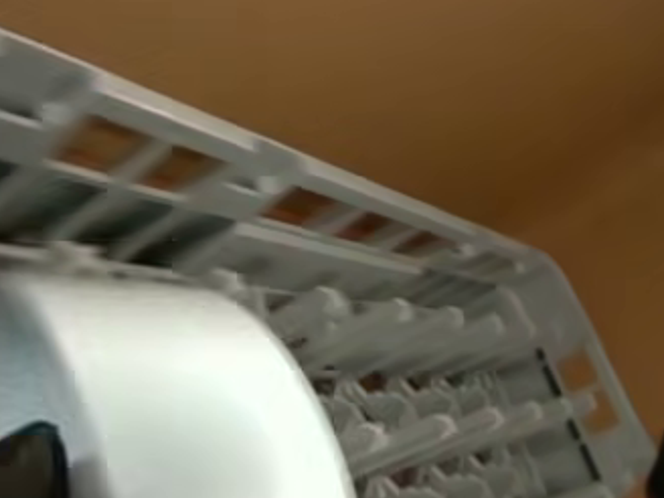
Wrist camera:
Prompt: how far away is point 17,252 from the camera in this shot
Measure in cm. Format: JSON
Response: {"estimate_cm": 23.2}

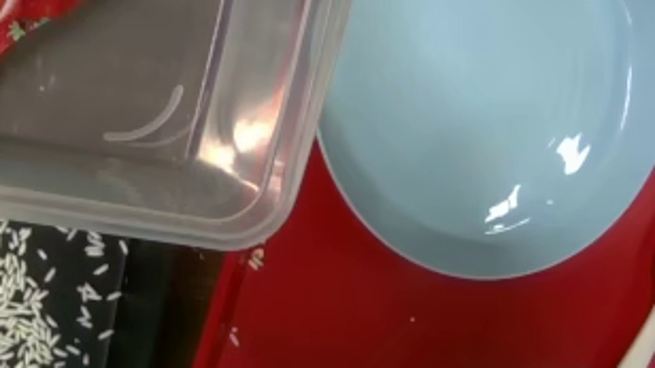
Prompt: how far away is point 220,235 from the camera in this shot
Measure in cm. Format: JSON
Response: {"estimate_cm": 19.1}

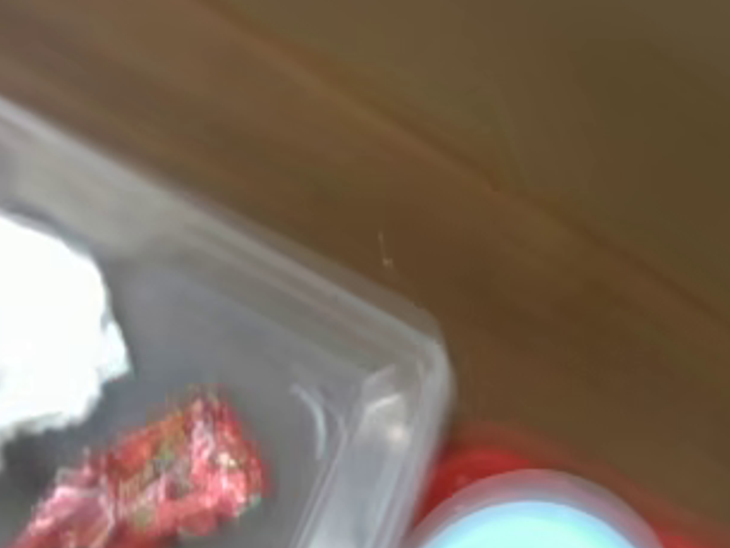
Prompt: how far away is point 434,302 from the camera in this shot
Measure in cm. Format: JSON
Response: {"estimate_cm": 43.5}

